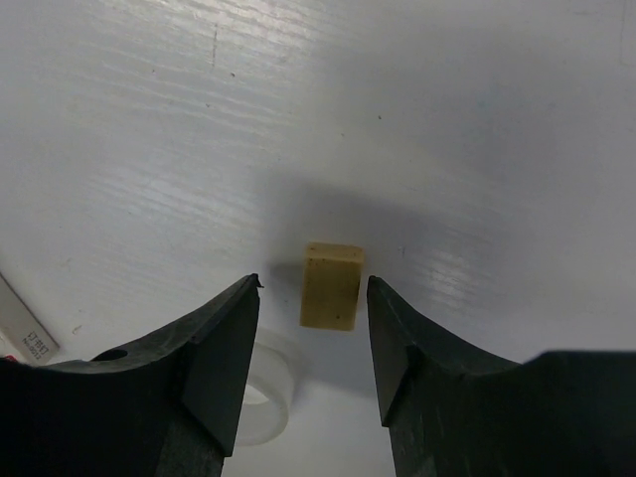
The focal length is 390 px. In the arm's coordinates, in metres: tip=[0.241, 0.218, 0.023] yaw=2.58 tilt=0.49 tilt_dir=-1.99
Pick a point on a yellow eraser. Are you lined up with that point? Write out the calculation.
Yellow eraser: at (332, 265)
Where the gripper would land: (311, 285)
Error right in the picture ≈ 0.008 m
Error up in the picture ≈ 0.008 m
Picture right, in the arm's axes = (cos(yaw), sin(yaw)) = (cos(2.58), sin(2.58)) = (-0.846, 0.533)
Picture up, in the arm's axes = (-sin(yaw), cos(yaw)) = (-0.533, -0.846)
Move = error right * picture right + error up * picture up = 0.008 * (-0.846, 0.533) + 0.008 * (-0.533, -0.846) = (-0.011, -0.003) m
Target = tip + move = (0.241, 0.218) + (-0.011, -0.003) = (0.230, 0.215) m
Length of the move = sqrt((-0.011)^2 + (-0.003)^2) = 0.011 m
Lined up (within 0.02 m)? 0.011 < 0.02, so yes
